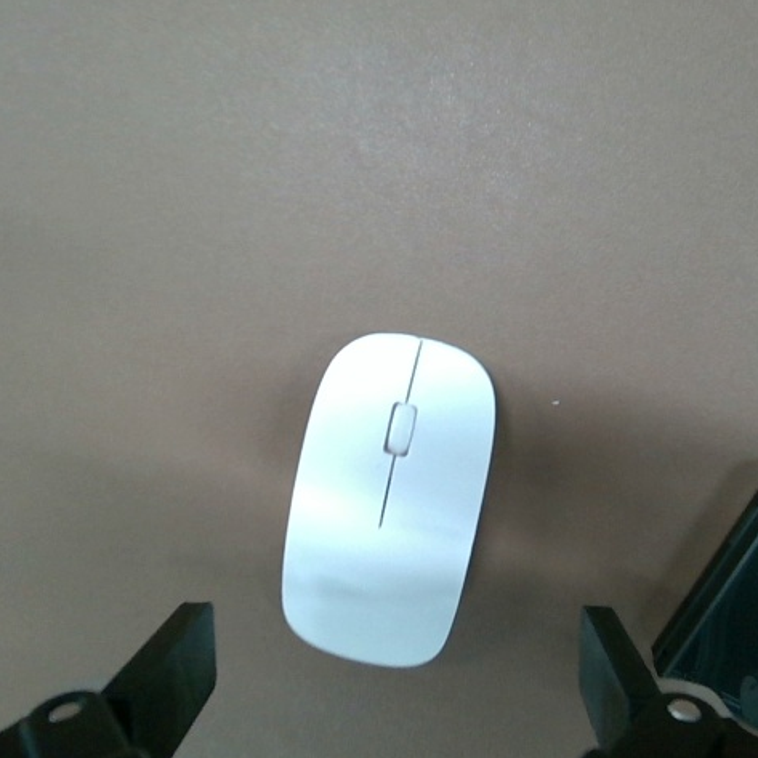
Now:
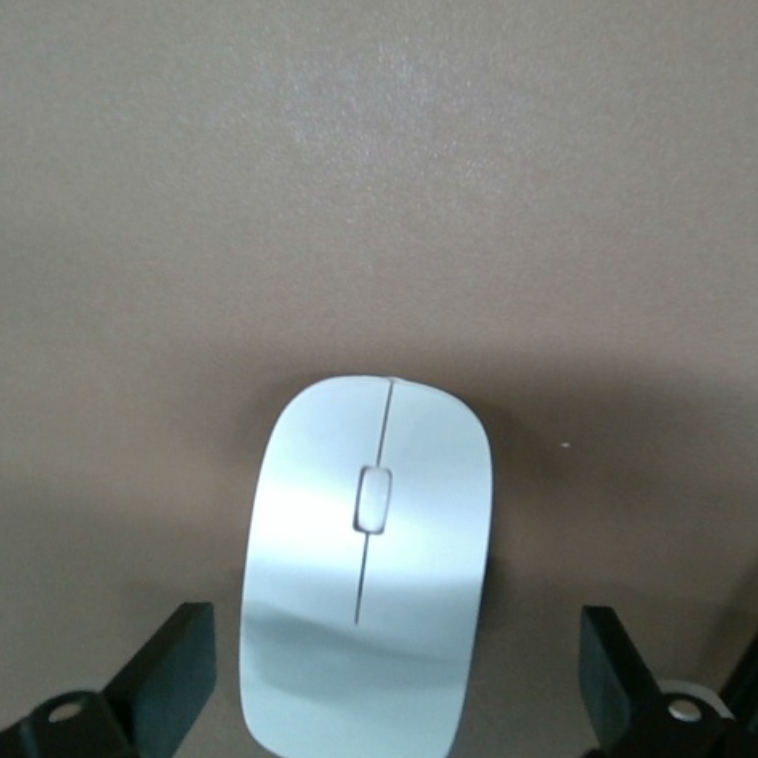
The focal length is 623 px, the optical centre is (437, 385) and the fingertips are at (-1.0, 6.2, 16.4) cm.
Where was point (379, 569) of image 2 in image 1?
[401, 483]
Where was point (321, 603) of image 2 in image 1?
[352, 512]
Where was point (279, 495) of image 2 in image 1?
[326, 424]
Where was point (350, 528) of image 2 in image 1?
[381, 450]
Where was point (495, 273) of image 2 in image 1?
[509, 261]
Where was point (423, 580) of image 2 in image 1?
[436, 491]
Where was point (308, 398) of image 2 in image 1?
[352, 348]
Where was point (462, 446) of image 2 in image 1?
[473, 393]
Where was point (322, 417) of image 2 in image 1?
[364, 363]
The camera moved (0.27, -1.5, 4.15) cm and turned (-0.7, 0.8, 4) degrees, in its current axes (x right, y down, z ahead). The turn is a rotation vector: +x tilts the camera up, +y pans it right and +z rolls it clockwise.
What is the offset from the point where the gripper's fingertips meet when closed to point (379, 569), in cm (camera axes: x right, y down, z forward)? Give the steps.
Match in image 1: (401, 483)
Lens distortion: small
With the camera's turn undone = (401, 483) rotated by (0.7, -0.8, -4) degrees = (399, 478)
Parallax in y = 478 - 569 = -91 px
Pixels from centre = 478 - 385 = 93 px
Depth = (focal length * move down - pixels from centre * move ahead) / parallax = (623 * (-1.5) - 93 * 4.15) / (-91) = (-934.5 - 385.95) / (-91) = -1320.45 / (-91) = 14.5 cm
Right of the camera = (x - centre x) * depth / focal length = (379 - 437) * 14.5 / 623 = -1.3 cm
Down from the camera = (y - centre y) * depth / focal length = (569 - 385) * 14.5 / 623 = 4.3 cm
From the fingertips = (right, down, depth) - fingertips = (-1.3, 4.3, 14.5) - (-1.0, 6.2, 16.4) = (-0.3, -1.9, -1.9) cm
Between the fingers? no
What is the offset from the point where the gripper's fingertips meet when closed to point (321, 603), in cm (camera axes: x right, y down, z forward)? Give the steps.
Match in image 1: (352, 512)
Lens distortion: small
With the camera's turn undone = (352, 512) rotated by (0.7, -0.8, -4) degrees = (352, 510)
Parallax in y = 510 - 603 = -93 px
Pixels from centre = 510 - 385 = 125 px
Depth = (focal length * move down - pixels from centre * move ahead) / parallax = (623 * (-1.5) - 125 * 4.15) / (-93) = (-934.5 - 518.75) / (-93) = -1453.25 / (-93) = 15.6 cm
Right of the camera = (x - centre x) * depth / focal length = (321 - 437) * 15.6 / 623 = -2.9 cm
Down from the camera = (y - centre y) * depth / focal length = (603 - 385) * 15.6 / 623 = 5.5 cm
From the fingertips = (right, down, depth) - fingertips = (-2.9, 5.5, 15.6) - (-1.0, 6.2, 16.4) = (-1.9, -0.7, -0.8) cm
Between the fingers? yes
